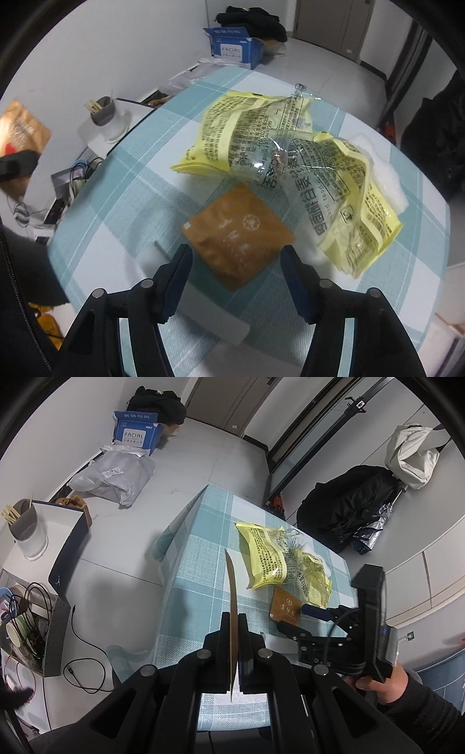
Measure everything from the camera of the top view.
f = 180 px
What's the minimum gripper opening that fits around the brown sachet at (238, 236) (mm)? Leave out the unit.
63
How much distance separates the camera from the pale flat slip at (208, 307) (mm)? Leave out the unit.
104
